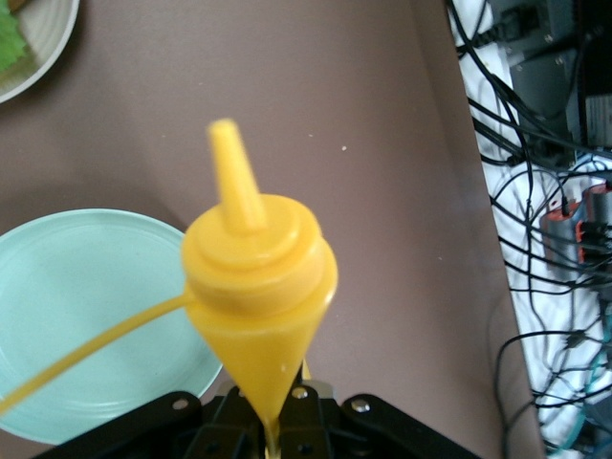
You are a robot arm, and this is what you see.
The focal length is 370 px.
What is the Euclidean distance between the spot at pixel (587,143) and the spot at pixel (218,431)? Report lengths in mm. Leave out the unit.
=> 452
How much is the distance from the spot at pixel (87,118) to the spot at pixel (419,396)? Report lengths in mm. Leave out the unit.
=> 465
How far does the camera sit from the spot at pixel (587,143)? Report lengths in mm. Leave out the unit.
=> 383
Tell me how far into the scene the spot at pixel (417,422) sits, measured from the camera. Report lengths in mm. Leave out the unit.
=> 102
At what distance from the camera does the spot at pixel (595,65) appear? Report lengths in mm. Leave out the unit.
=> 340
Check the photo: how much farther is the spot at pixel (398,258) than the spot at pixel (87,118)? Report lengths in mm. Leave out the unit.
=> 132
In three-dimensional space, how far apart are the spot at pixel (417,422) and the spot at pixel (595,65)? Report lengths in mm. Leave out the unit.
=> 393
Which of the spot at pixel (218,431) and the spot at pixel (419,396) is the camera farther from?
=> spot at pixel (419,396)
